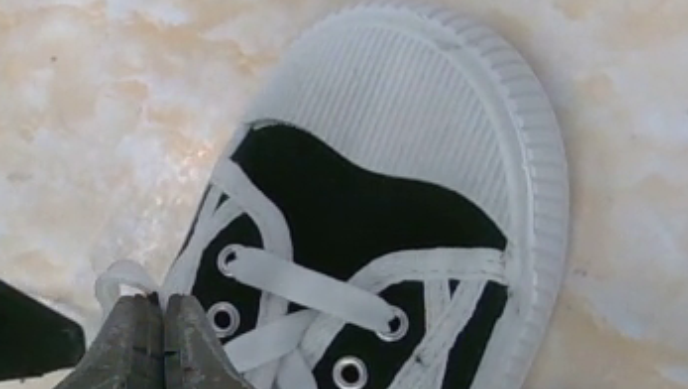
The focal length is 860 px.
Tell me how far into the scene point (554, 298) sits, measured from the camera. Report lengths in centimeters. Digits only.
23.5
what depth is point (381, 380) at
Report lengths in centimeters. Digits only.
21.2
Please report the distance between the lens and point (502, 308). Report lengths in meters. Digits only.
0.216
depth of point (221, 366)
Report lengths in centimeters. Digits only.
10.6
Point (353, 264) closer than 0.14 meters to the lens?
no
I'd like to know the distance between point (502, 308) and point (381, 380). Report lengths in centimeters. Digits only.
3.4
